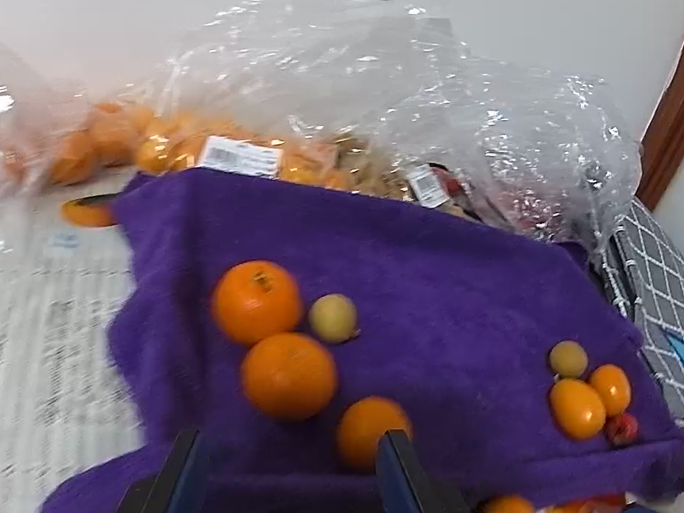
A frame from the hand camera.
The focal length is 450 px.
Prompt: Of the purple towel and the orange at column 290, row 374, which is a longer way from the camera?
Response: The purple towel.

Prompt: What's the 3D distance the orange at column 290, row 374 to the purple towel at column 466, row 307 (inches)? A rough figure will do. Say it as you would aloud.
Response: Seven inches.

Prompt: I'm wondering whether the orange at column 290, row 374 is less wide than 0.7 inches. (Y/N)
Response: N.

